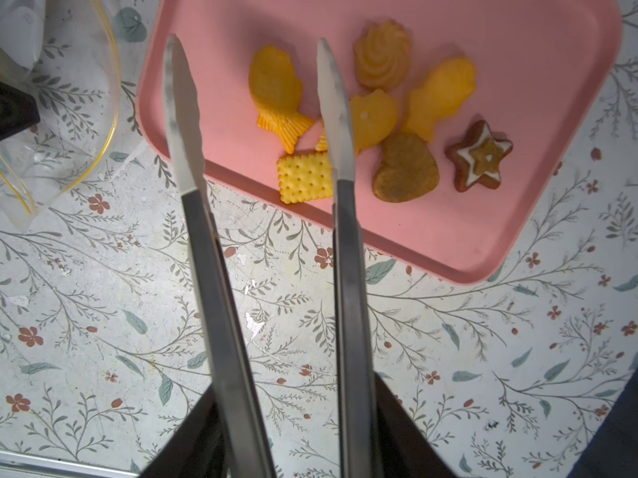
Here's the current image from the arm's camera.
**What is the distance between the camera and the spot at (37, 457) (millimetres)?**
231 mm from the camera.

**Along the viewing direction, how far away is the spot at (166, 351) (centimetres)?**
It's 22.6 cm away.

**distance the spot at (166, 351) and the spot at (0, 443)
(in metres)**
That's roughly 0.170 m.

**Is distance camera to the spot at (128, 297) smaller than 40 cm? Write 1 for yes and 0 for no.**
1

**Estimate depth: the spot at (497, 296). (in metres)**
Its depth is about 0.265 m.

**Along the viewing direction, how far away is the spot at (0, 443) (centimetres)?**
Approximately 22.2 cm.

